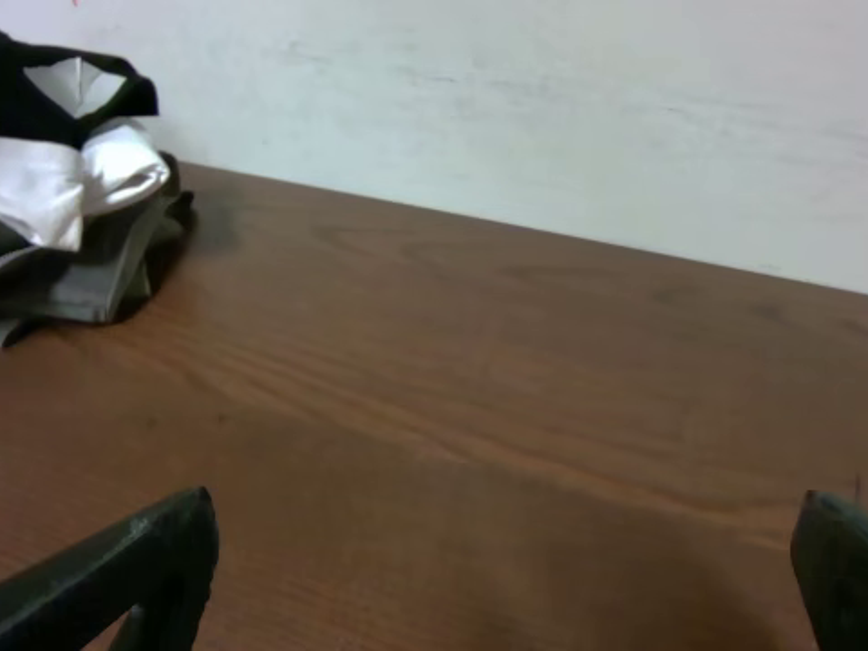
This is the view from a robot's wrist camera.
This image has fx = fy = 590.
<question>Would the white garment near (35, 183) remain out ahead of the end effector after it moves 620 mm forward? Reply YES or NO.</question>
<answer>NO</answer>
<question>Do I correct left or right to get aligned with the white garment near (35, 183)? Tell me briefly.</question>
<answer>Left for the white garment near (35, 183).</answer>
